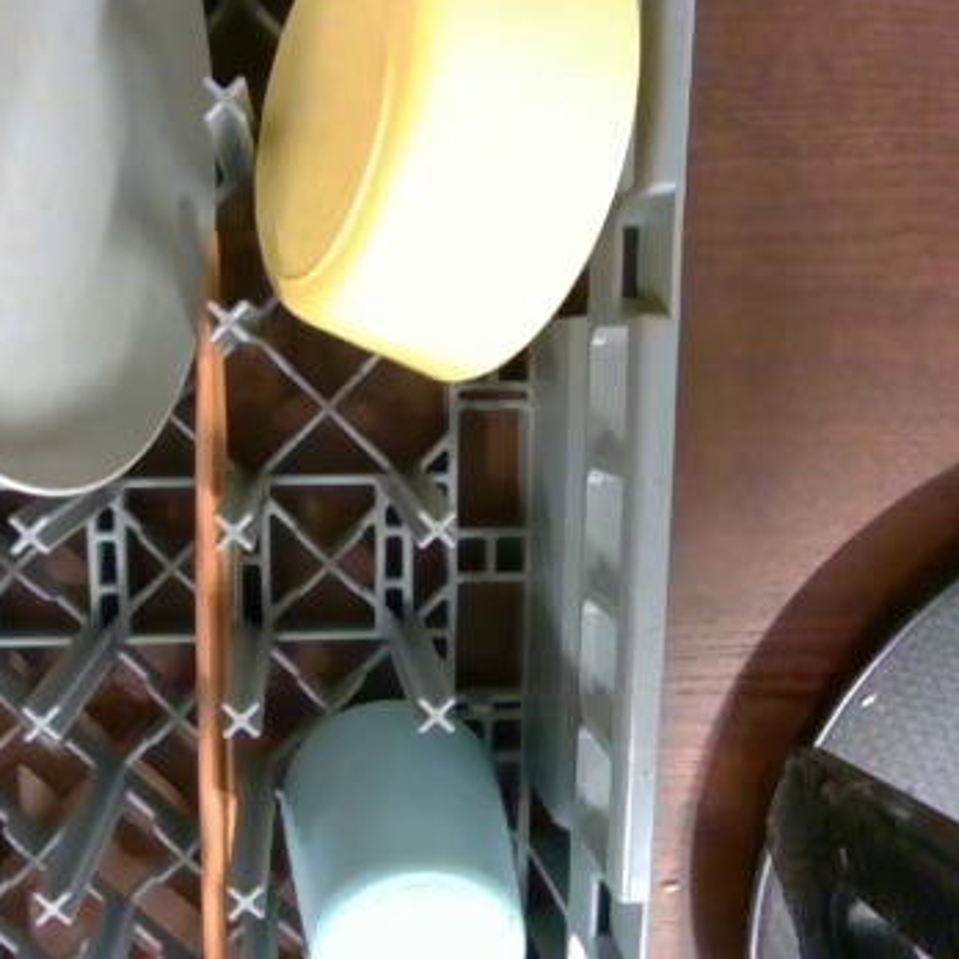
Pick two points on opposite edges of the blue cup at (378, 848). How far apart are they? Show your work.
Real size ≈ 6.6 cm
Opposite edges: (289, 860), (511, 832)
Apparent size = sqrt((511 - 289)^2 + (860 - 832)^2) = 224 px
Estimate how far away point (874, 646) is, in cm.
34.4
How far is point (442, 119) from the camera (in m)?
0.180
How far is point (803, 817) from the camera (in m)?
0.090
